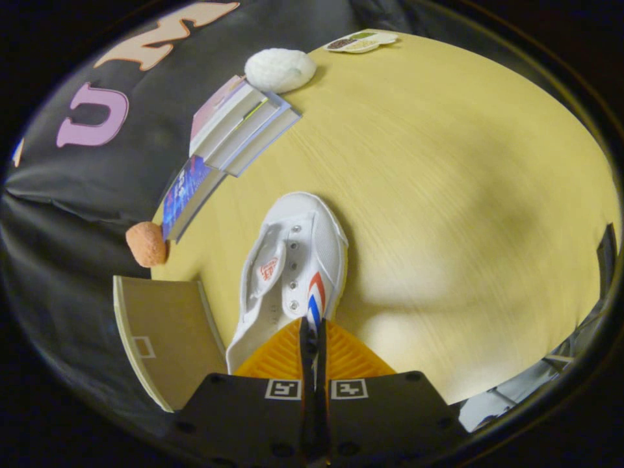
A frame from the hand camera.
Quick one: the point at (454, 290) or the point at (360, 114), which is farther out from the camera? Answer: The point at (360, 114)
Now determine: the point at (439, 376) or the point at (169, 224), which is farther from the camera? Answer: The point at (169, 224)
Say whether the point at (439, 188) is located less than 8 cm from the camera that shot this. (Y/N) Answer: N
From the camera, how far is the point at (172, 279), in cm? Answer: Approximately 47.9 cm
Compute the depth of the point at (244, 125) in camera coordinates. Answer in cm. Answer: Approximately 28.8 cm
Find the real distance, not the image one, between the point at (360, 114) and the point at (439, 376). Answer in cm. Answer: Approximately 34.8 cm
How far apart, point to point, are the point at (172, 279) and the point at (244, 125), in cm? Answer: Approximately 47.4 cm
